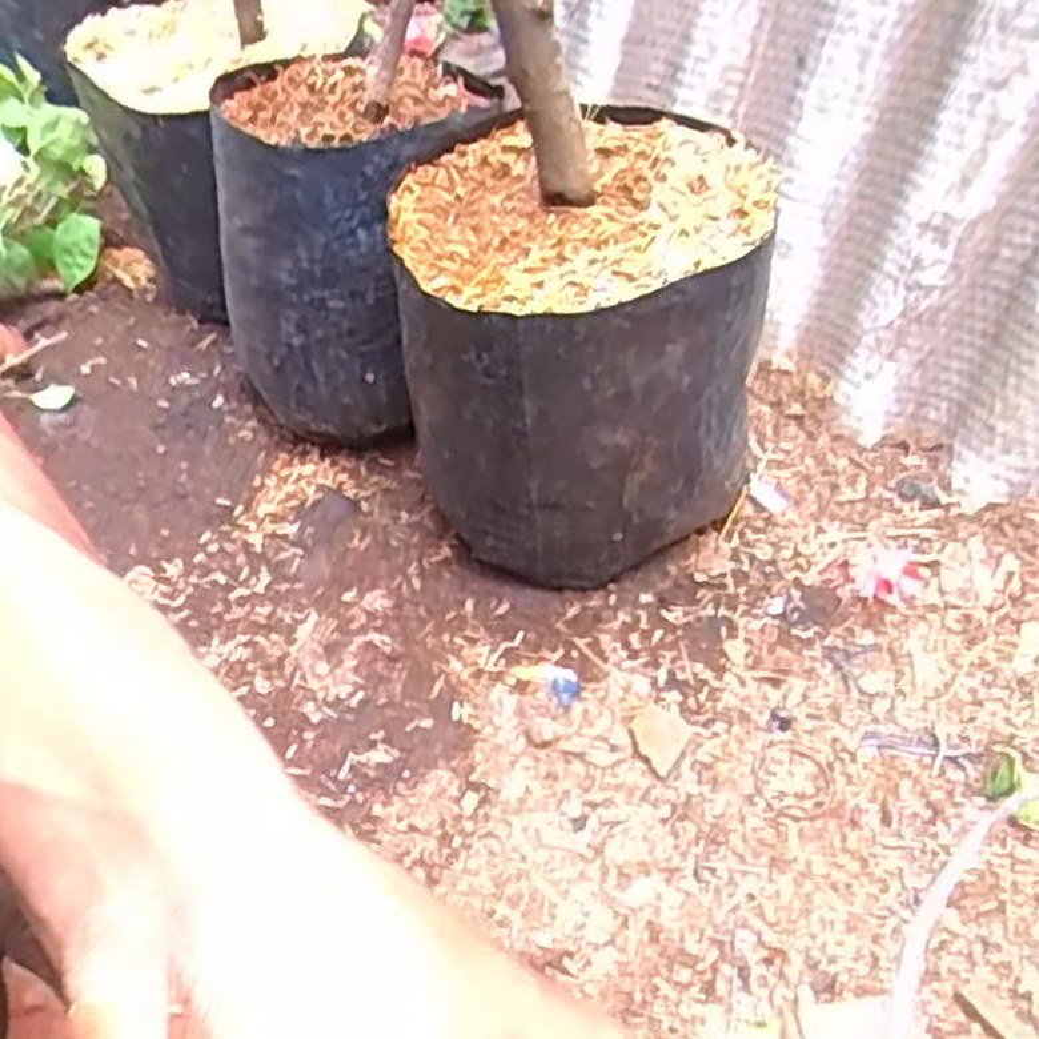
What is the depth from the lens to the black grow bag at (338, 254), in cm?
56.2
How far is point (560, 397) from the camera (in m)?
0.42
